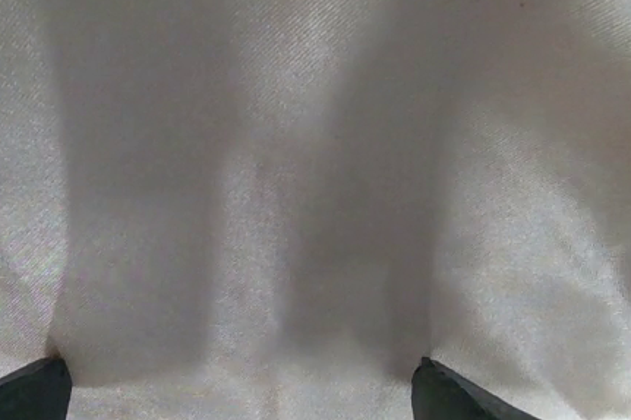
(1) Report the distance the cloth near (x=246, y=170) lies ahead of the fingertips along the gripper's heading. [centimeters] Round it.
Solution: 1 centimeter
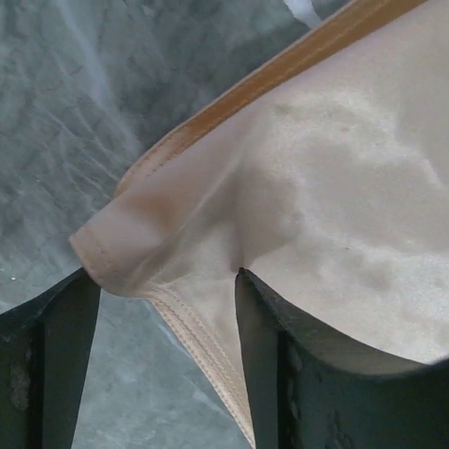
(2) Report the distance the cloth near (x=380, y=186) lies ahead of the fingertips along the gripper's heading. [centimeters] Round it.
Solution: 2 centimeters
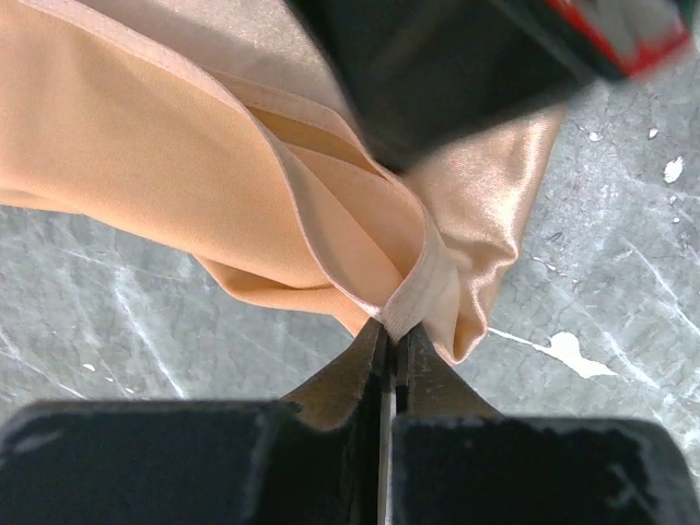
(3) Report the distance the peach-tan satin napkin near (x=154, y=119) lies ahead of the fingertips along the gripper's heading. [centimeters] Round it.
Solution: 5 centimeters
